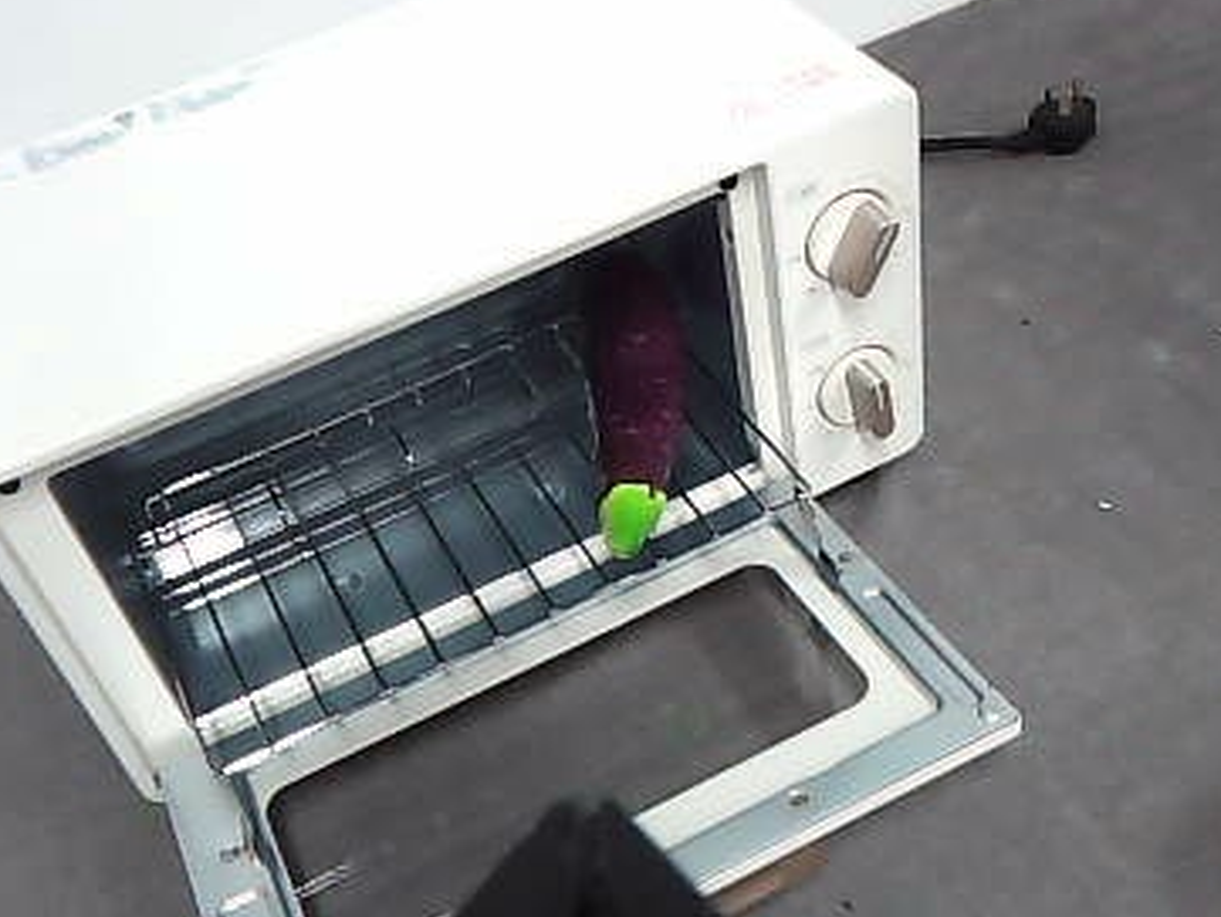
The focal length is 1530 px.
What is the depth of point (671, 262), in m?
0.644
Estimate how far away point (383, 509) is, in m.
0.691
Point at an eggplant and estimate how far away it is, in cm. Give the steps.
Position in the image: (637, 336)
Endpoints: (594, 407), (685, 402)
Apparent size = √((685 - 594)² + (407 - 402)²) = 91 px
Real size ≈ 3.6 cm
Distance = focal length × real size / apparent size = 1530 × 3.6 / 91 = 60.5 cm
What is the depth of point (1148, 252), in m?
0.778
